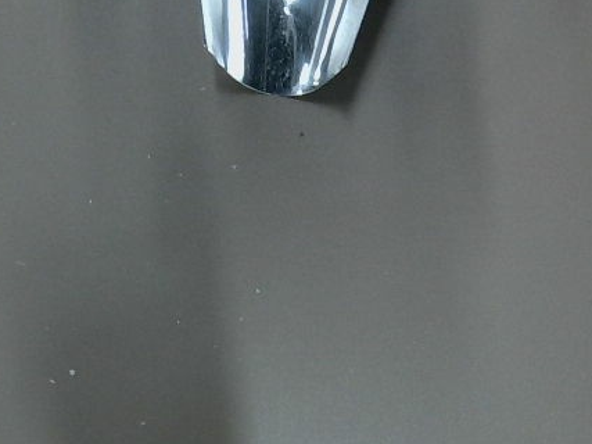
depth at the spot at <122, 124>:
0.33 m
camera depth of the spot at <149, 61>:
0.33 m
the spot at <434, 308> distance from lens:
0.32 m
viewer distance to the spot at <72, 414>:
0.32 m
